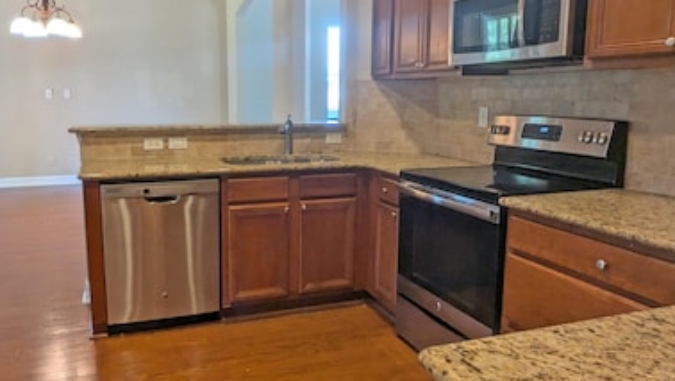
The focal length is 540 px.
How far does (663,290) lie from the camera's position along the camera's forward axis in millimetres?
1614

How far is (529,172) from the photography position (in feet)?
8.87

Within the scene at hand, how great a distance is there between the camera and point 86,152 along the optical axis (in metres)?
3.01

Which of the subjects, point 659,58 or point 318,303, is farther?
point 318,303

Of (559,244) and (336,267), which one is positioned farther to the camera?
(336,267)

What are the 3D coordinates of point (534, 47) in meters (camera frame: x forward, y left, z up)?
(2.28, -0.79, 0.58)

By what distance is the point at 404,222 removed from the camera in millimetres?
2840

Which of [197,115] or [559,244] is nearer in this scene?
[559,244]

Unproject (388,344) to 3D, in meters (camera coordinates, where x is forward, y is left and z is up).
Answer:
(2.88, -0.25, -0.79)

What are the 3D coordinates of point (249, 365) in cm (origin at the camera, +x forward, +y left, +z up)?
(260, 43, -84)

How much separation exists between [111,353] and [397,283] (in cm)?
151

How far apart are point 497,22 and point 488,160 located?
0.89 meters

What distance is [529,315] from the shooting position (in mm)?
2074

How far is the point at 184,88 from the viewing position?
308 inches

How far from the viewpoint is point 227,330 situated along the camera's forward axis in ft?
9.83

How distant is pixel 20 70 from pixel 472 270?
6853 millimetres

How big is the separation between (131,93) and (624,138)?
6.71m

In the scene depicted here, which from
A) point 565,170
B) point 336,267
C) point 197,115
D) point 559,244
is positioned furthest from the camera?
point 197,115

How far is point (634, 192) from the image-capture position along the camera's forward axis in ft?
7.58

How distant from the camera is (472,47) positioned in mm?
2648

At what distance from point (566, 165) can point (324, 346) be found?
1.46 meters

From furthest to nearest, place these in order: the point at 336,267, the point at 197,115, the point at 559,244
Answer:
the point at 197,115 > the point at 336,267 > the point at 559,244

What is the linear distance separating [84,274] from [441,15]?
2932mm
